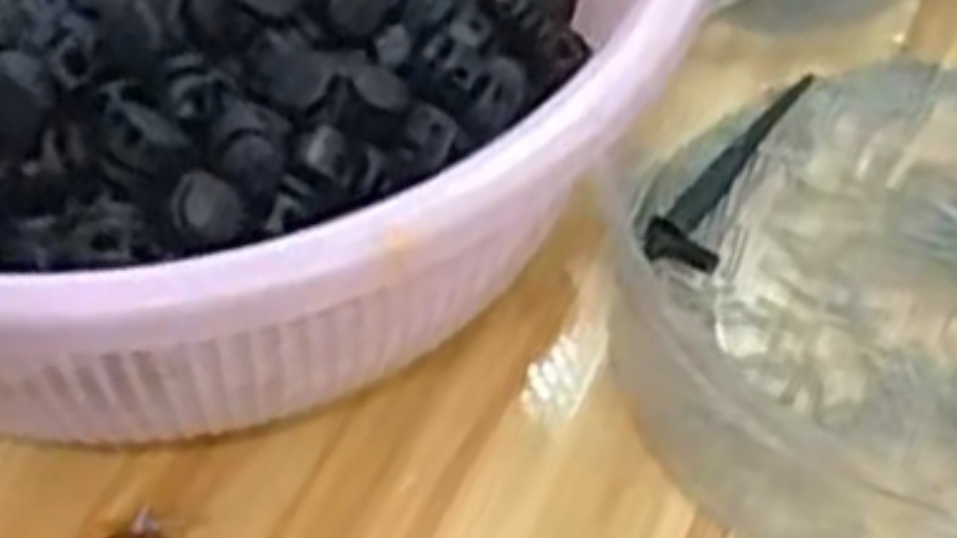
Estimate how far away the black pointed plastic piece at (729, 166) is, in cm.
48.0
